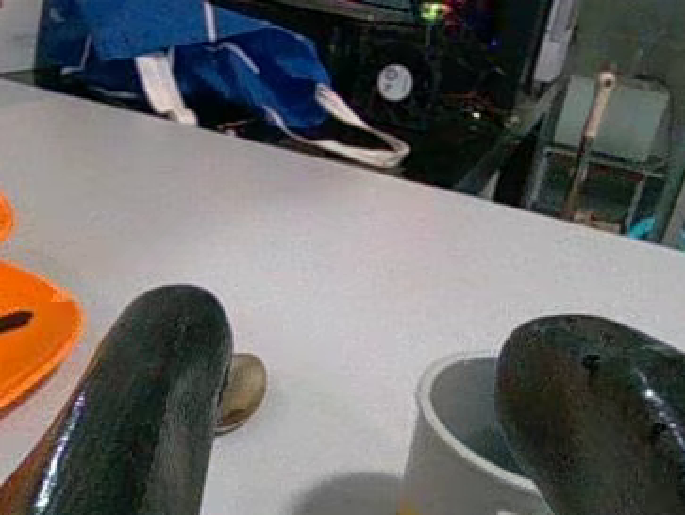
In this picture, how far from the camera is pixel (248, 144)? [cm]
~83.9 cm

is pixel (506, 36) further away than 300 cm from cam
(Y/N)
N

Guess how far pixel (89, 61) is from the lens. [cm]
~100.2 cm

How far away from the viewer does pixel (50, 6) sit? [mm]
~1051 mm

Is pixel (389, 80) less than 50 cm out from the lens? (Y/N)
N

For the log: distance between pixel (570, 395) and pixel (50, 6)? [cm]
~111.7 cm

